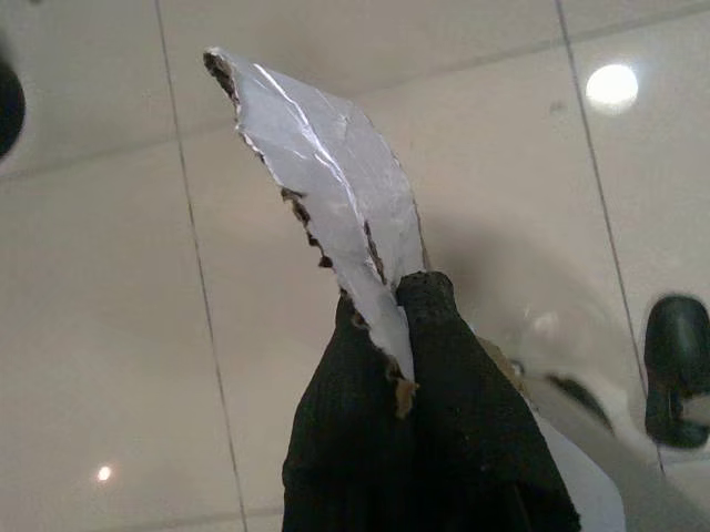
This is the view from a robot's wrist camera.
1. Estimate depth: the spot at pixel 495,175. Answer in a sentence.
As far as I can tell, the spot at pixel 495,175 is 61.1 centimetres from the camera.
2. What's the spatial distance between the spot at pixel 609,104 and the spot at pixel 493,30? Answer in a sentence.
The straight-line distance between the spot at pixel 609,104 and the spot at pixel 493,30 is 18.2 centimetres.
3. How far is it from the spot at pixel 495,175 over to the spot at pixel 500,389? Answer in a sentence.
The real-world distance between the spot at pixel 495,175 and the spot at pixel 500,389 is approximately 58.8 centimetres.
